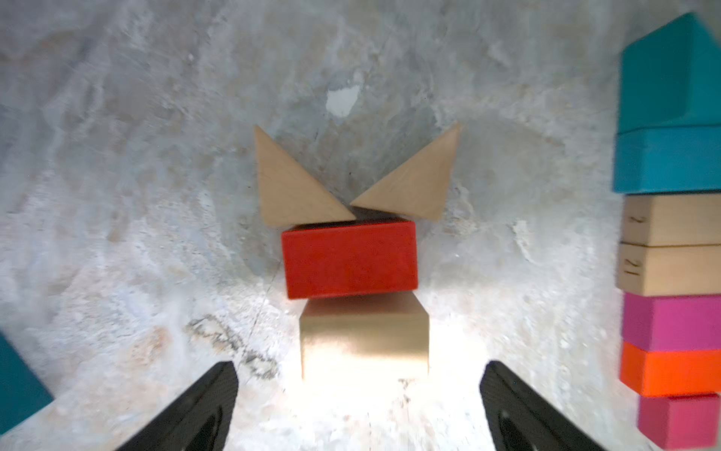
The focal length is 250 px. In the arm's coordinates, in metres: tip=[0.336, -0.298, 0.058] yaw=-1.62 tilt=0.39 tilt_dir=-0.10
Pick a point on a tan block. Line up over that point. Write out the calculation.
Tan block: pixel (363, 336)
Spot straight below the gripper: (355, 343)
Gap right in the picture ≈ 0.003 m
Gap up in the picture ≈ 0.003 m
Picture right, in the arm's axes = (cos(yaw), sin(yaw)) = (cos(-1.62), sin(-1.62)) = (-0.049, -0.999)
Picture up, in the arm's axes = (-sin(yaw), cos(yaw)) = (0.999, -0.049)
Move = gap right × picture right + gap up × picture up = 0.003 × (-0.049, -0.999) + 0.003 × (0.999, -0.049) = (0.003, -0.003) m
Goal = tip + move = (0.336, -0.298) + (0.003, -0.003) = (0.339, -0.301) m
Distance to move = √(0.003² + (-0.003)²) = 0.004 m
Lined up before moving (within 0.02 m)? 0.004 < 0.02, so yes
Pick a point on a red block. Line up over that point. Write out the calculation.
Red block: pixel (349, 257)
Spot straight below the gripper: (355, 343)
Gap right in the picture ≈ -0.003 m
Gap up in the picture ≈ 0.038 m
Picture right, in the arm's axes = (cos(yaw), sin(yaw)) = (cos(-1.62), sin(-1.62)) = (-0.049, -0.999)
Picture up, in the arm's axes = (-sin(yaw), cos(yaw)) = (0.999, -0.049)
Move = gap right × picture right + gap up × picture up = -0.003 × (-0.049, -0.999) + 0.038 × (0.999, -0.049) = (0.038, 0.001) m
Goal = tip + move = (0.336, -0.298) + (0.038, 0.001) = (0.374, -0.297) m
Distance to move = √(0.038² + 0.001²) = 0.038 m
Lined up before moving (within 0.02 m)? 0.038 ≥ 0.02, so no
